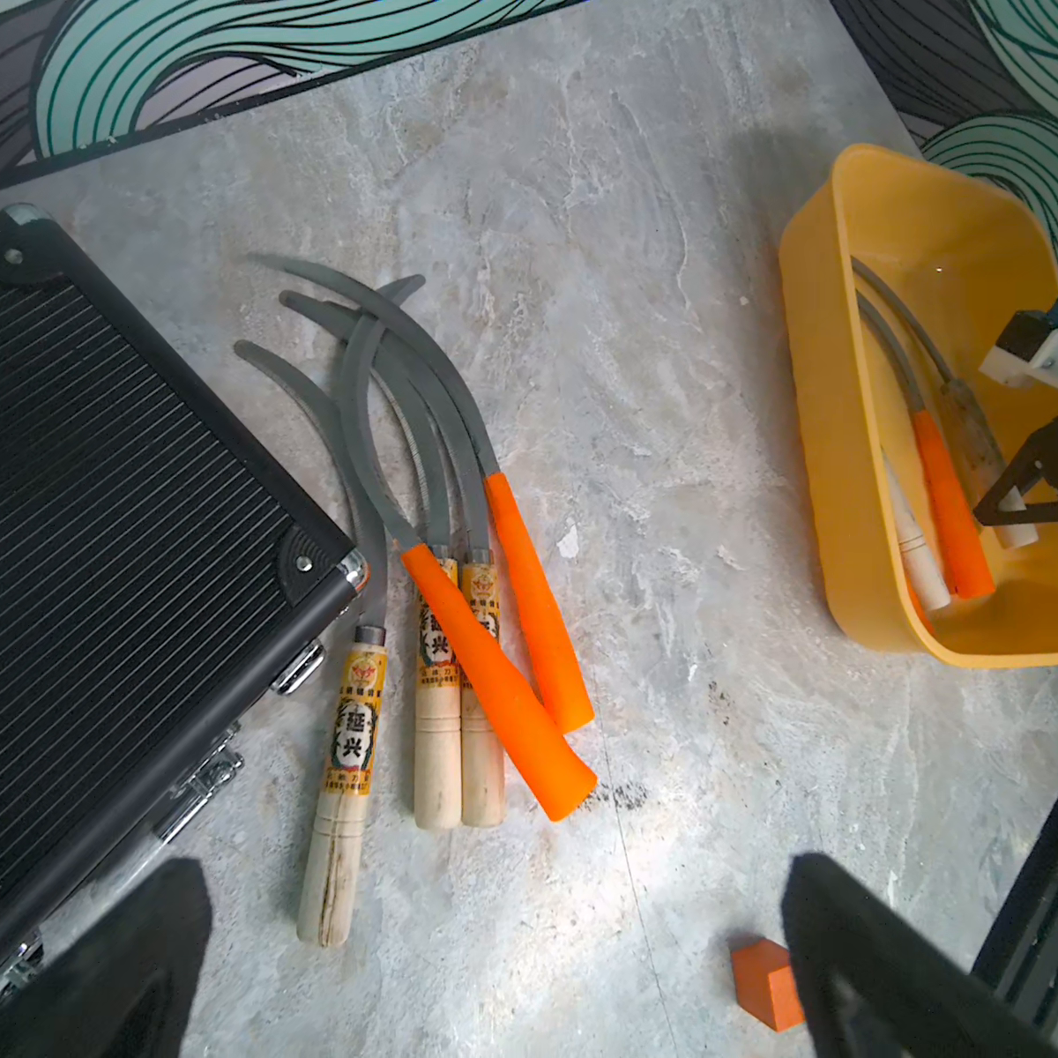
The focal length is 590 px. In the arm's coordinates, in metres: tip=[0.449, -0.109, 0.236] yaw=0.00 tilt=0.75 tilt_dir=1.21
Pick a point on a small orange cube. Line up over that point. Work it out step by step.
Small orange cube: at (766, 994)
Spot straight below the gripper: (363, 748)
Offset right in the picture ≈ 0.227 m
Offset up in the picture ≈ -0.132 m
Picture right, in the arm's axes = (cos(yaw), sin(yaw)) = (cos(0.00), sin(0.00)) = (1.000, 0.000)
Picture up, in the arm's axes = (-sin(yaw), cos(yaw)) = (0.000, 1.000)
Move = offset right * picture right + offset up * picture up = 0.227 * (1.000, 0.000) + (-0.132) * (0.000, 1.000) = (0.227, -0.132) m
New position = tip + move = (0.449, -0.109) + (0.227, -0.132) = (0.676, -0.241) m
Distance to move = sqrt(0.227^2 + (-0.132)^2) = 0.263 m
Lined up before the move (within 0.02 m)? 0.263 >= 0.02, so no
